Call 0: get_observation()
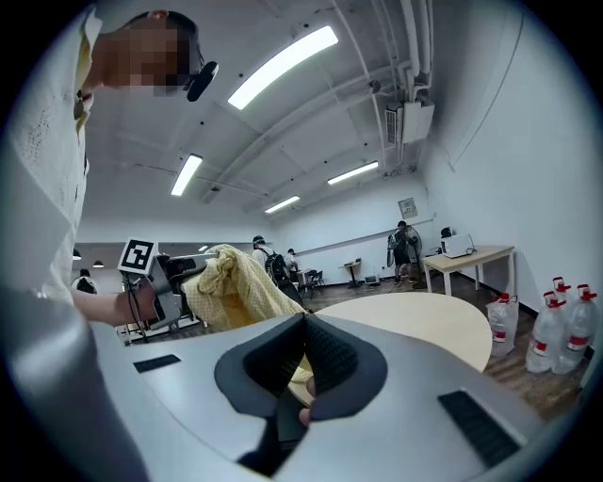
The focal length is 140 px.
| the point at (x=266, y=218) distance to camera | 7.1 metres |
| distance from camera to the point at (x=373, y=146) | 3.4 metres |
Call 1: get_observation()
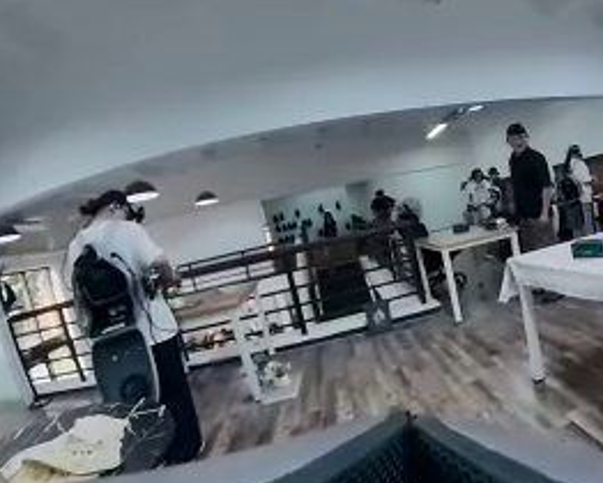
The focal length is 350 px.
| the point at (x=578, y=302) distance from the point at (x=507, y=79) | 3.1 metres |
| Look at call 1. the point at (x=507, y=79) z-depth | 3.8 metres |
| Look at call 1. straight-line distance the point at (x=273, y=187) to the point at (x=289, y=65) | 2.5 metres |
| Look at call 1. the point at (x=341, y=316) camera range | 4.6 metres |
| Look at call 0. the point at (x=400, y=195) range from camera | 4.4 metres |
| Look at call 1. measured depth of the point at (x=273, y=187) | 6.2 metres |
